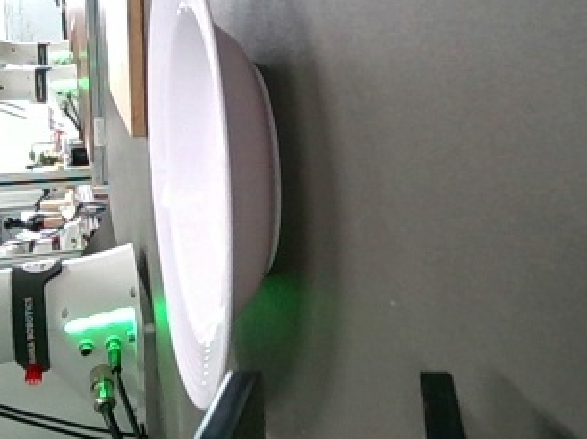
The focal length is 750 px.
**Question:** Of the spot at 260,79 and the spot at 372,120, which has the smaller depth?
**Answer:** the spot at 372,120

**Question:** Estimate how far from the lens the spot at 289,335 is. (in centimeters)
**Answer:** approx. 32.8 centimetres

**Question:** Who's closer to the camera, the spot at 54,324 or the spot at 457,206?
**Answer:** the spot at 457,206

